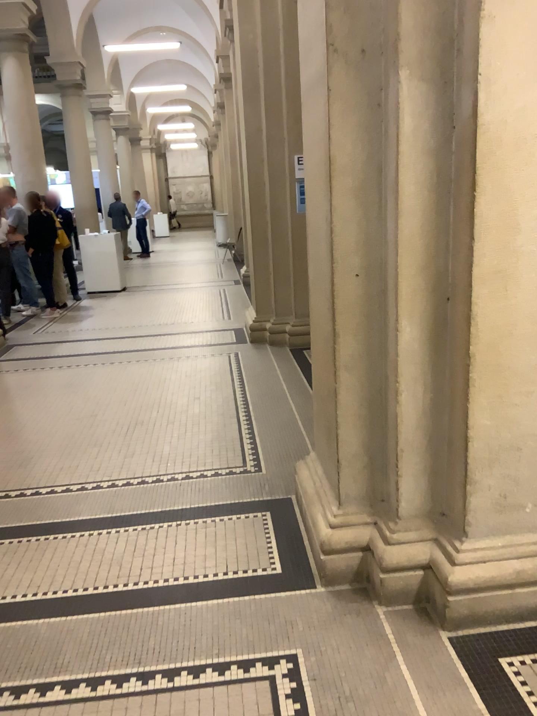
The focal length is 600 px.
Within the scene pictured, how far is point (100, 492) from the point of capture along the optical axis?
3.19 metres

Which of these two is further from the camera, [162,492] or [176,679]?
[162,492]

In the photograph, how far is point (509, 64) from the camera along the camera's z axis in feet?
5.57

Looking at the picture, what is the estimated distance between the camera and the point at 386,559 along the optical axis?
7.15 ft

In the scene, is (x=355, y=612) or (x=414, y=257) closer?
(x=414, y=257)

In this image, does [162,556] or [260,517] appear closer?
[162,556]

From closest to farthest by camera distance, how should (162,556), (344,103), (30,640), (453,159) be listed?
(453,159)
(344,103)
(30,640)
(162,556)

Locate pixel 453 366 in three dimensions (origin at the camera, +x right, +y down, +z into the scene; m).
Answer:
(0.61, 0.04, 2.00)

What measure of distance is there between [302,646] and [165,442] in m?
2.00

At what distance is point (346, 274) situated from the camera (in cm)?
210

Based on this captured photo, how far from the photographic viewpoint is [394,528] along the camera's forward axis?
2.23 meters

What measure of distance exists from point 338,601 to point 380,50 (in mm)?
1919

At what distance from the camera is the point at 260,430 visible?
12.7 feet

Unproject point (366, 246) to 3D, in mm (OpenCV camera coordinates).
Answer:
(342, -388, 2111)

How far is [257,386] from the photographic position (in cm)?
477

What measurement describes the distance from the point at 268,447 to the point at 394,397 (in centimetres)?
155

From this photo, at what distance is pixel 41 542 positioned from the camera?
8.96ft

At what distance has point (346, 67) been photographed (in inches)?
76.5

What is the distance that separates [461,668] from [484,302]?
115 centimetres

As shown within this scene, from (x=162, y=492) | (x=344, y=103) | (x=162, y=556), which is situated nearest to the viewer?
(x=344, y=103)

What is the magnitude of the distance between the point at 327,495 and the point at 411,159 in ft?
4.39

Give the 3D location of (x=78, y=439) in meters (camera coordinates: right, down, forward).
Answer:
(-1.26, 0.55, 3.93)

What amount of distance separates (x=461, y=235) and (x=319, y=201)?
22.3 inches
